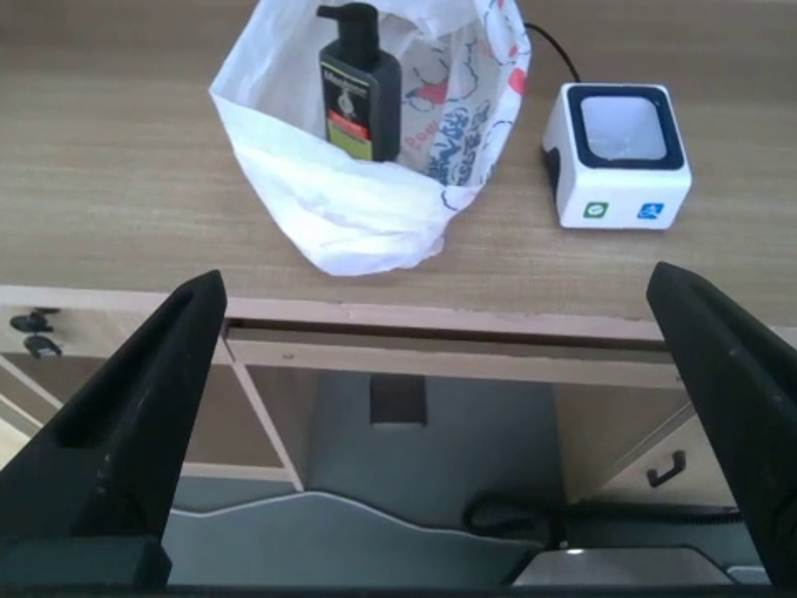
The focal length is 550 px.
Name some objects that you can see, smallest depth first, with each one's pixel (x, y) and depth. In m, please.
black pump bottle: [362, 82], 0.413 m
white plastic bag: [465, 63], 0.535 m

